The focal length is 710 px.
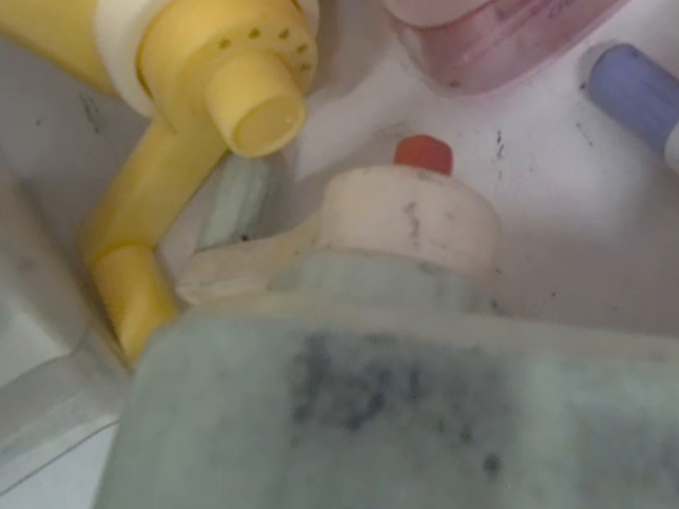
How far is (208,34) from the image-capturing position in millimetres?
98

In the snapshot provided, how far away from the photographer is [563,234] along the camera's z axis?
0.13m

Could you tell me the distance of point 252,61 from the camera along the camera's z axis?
0.333 ft

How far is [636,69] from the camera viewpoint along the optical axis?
0.393ft
